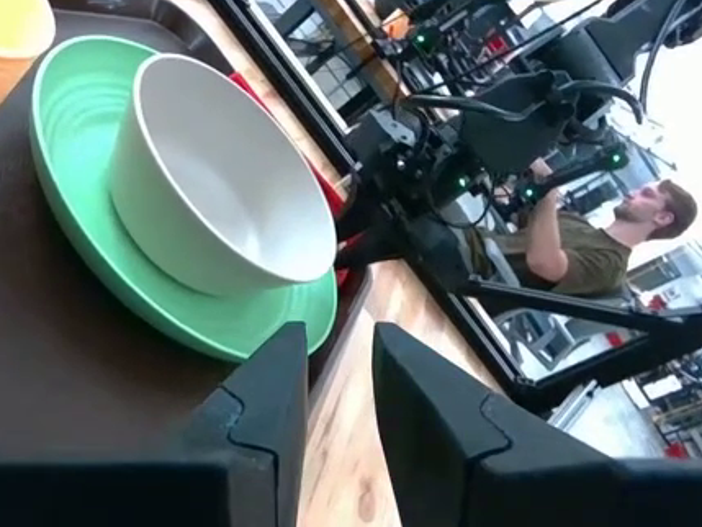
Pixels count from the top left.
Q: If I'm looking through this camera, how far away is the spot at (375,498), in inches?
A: 15.6 inches
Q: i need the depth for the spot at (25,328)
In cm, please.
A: 23.4 centimetres
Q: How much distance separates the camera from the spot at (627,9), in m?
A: 0.483 metres
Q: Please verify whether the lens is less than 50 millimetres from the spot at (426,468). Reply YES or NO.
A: NO
